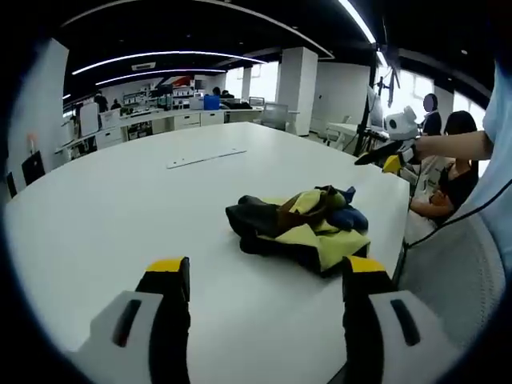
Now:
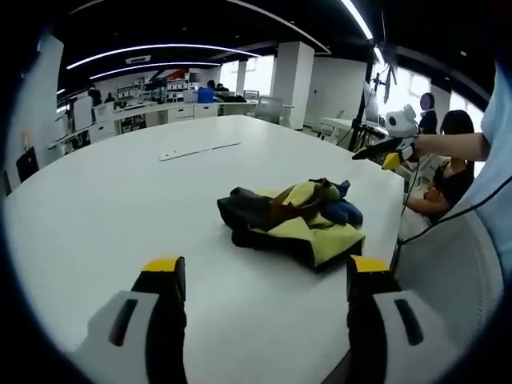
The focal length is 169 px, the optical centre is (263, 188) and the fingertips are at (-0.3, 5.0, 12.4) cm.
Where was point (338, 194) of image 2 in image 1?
[344, 201]
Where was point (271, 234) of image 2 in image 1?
[278, 240]
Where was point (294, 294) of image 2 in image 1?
[299, 299]
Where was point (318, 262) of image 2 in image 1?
[323, 267]
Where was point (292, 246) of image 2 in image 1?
[298, 252]
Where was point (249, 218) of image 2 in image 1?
[257, 226]
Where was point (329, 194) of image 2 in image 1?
[334, 201]
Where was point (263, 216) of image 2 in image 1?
[271, 223]
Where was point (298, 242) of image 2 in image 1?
[305, 249]
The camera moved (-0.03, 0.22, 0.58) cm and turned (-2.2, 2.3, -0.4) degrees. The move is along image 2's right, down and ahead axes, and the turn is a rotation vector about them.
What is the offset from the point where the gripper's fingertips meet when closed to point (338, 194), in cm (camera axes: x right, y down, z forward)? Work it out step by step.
In image 1: (344, 201)
Lens distortion: small
With the camera's turn undone = (344, 201) rotated by (2.2, -2.3, 0.4) degrees = (336, 195)
Disparity in x = 336 - 338 = -2 px, too small to triangulate
Estimated depth ≈ 26.3 cm
Right of the camera ≈ 12.5 cm
Down from the camera ≈ 1.1 cm
Offset = (right, down, depth) - fingertips = (12.5, 1.1, 26.3) - (-0.3, 5.0, 12.4) = (12.8, -3.9, 13.9) cm
Would the fingertips close on that exact spot? no
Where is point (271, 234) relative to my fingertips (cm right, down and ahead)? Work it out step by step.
In image 1: (278, 240)
Lens distortion: small
With the camera's turn undone = (278, 240) rotated by (2.2, -2.3, 0.4) degrees = (271, 233)
Disparity in y = 233 - 234 = -1 px, too small to triangulate
Estimated depth ≈ 19.7 cm
Right of the camera = (x - centre x) * depth / focal length = (271 - 263) * 19.7 / 169 = 0.9 cm
Down from the camera = (y - centre y) * depth / focal length = (234 - 188) * 19.7 / 169 = 5.4 cm
Offset = (right, down, depth) - fingertips = (0.9, 5.4, 19.7) - (-0.3, 5.0, 12.4) = (1.2, 0.4, 7.3) cm
Would the fingertips close on that exact spot? no
